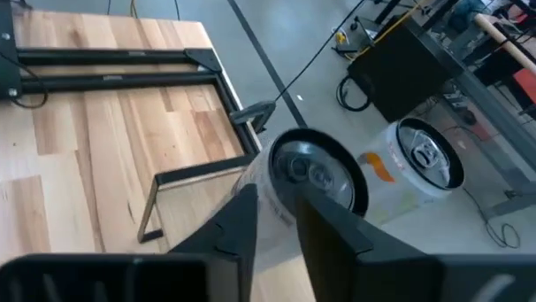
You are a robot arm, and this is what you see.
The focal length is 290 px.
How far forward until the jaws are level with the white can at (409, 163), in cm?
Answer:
6.0 cm
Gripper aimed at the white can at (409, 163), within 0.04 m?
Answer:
nope
